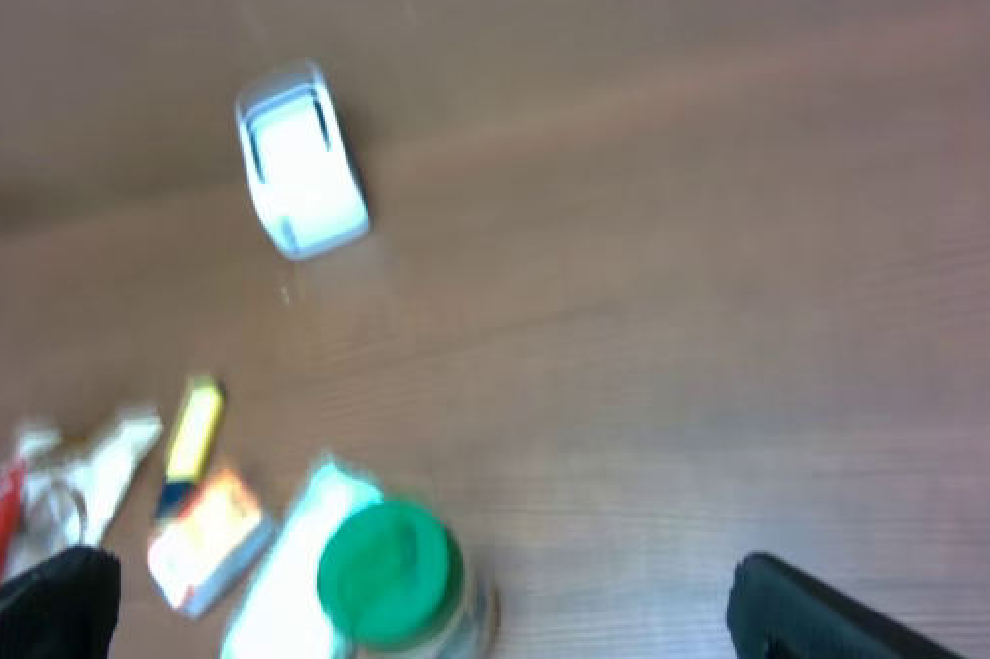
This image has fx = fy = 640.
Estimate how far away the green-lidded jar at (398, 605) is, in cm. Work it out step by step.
Physical size ≈ 5.9 cm
Endpoints: (358, 646), (458, 547)
Size in pixels = sqrt((458 - 358)^2 + (646 - 547)^2) = 141 px
Distance from the camera = focal length * physical size / size in pixels = 640 * 5.9 / 141 = 26.8 cm
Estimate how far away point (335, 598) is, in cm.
28.3
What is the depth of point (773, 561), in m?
0.086
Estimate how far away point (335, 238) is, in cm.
57.1
